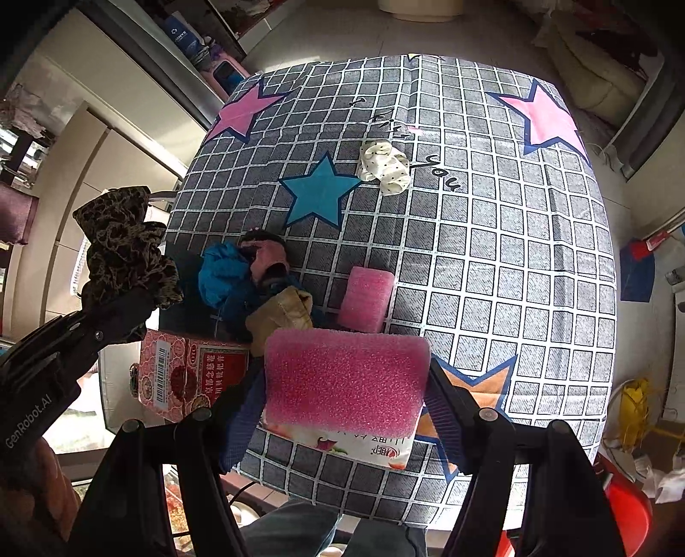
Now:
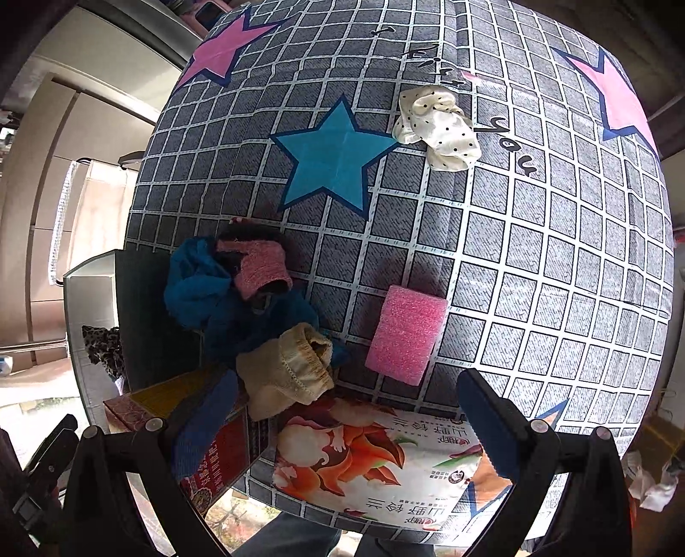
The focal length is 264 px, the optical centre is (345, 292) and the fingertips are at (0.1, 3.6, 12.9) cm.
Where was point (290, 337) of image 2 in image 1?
[283, 292]
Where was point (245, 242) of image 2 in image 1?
[260, 241]
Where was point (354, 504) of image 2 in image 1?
[326, 431]
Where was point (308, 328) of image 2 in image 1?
[296, 289]
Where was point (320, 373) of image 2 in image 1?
[303, 312]
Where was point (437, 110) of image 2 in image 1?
[378, 154]
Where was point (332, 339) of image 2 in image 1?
[315, 308]
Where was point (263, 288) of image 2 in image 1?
[269, 270]
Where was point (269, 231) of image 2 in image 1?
[276, 238]
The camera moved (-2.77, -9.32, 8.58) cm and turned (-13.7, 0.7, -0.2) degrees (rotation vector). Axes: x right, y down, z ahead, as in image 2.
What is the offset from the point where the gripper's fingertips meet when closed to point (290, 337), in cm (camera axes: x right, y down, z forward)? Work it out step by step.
Match in image 1: (283, 292)
Lens distortion: small
Corrected for the turn = (283, 292) rotated by (13.7, -0.7, 0.2) degrees = (278, 227)
Shift in y = 227 - 337 = -110 px
Pixels from centre = 227 - 292 = -65 px
Depth = (focal length * move down - pixels from centre * move ahead) / shift = (264 * (-9.32) - (-65) * 8.58) / (-110) = (-2460.48 - (-557.7)) / (-110) = -1902.78 / (-110) = 17.3 cm
Right of the camera = (x - centre x) * depth / focal length = (290 - 345) * 17.3 / 264 = -3.6 cm
Down from the camera = (y - centre y) * depth / focal length = (337 - 292) * 17.3 / 264 = 2.9 cm
Offset = (right, down, depth) - fingertips = (-3.6, 2.9, 17.3) - (0.1, 3.6, 12.9) = (-3.7, -0.7, 4.4) cm
Between the fingers? no
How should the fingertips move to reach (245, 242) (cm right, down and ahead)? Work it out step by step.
Match in image 1: (260, 241)
Lens distortion: small
Corrected for the turn = (260, 241) rotated by (13.7, -0.7, 0.2) degrees = (250, 170)
Shift in y = 170 - 242 = -72 px
Pixels from centre = 170 - 292 = -122 px
Depth = (focal length * move down - pixels from centre * move ahead) / shift = (264 * (-9.32) - (-122) * 8.58) / (-72) = (-2460.48 - (-1046.76)) / (-72) = -1413.72 / (-72) = 19.6 cm
Right of the camera ~ -7.9 cm
Down from the camera ~ -4.0 cm
Offset = (right, down, depth) - fingertips = (-7.9, -4.0, 19.6) - (0.1, 3.6, 12.9) = (-8.0, -7.6, 6.7) cm
Between the fingers? no
